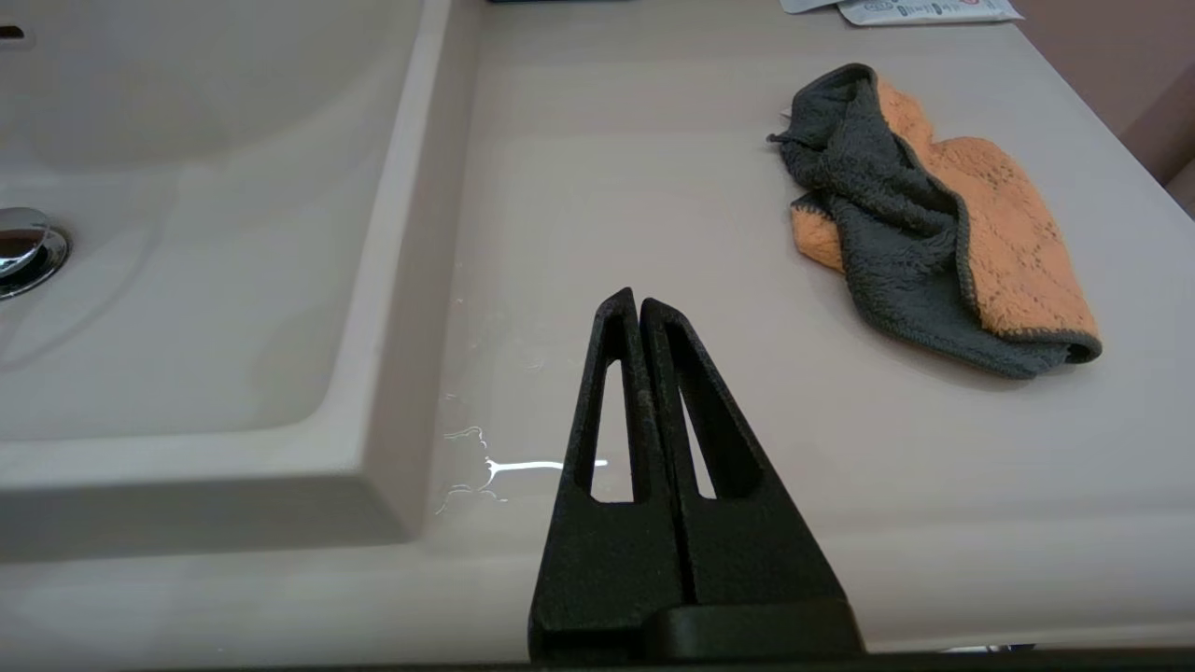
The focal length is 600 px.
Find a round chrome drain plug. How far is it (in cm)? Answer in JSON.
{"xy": [35, 245], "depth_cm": 37.0}
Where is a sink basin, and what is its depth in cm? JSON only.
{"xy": [221, 122], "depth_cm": 38.7}
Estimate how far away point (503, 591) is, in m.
0.21
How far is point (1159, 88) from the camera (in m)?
0.48
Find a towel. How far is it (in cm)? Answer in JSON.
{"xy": [922, 217], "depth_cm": 27.1}
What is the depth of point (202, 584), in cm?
21.7
